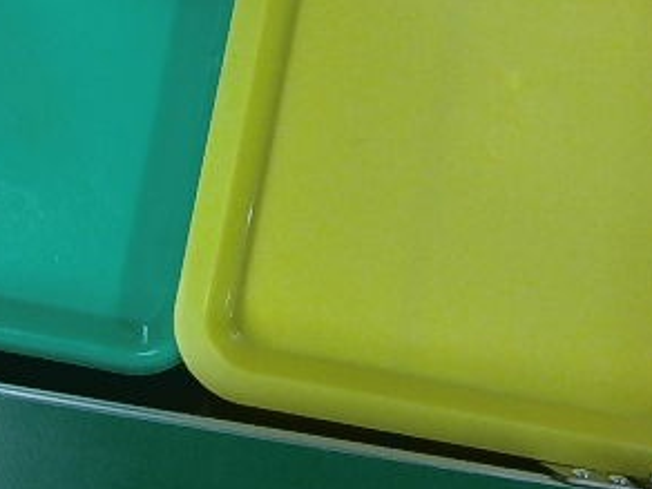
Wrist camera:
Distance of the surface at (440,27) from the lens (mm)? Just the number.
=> 477
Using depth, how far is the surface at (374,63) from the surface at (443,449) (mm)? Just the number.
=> 175
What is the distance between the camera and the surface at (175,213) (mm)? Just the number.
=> 467
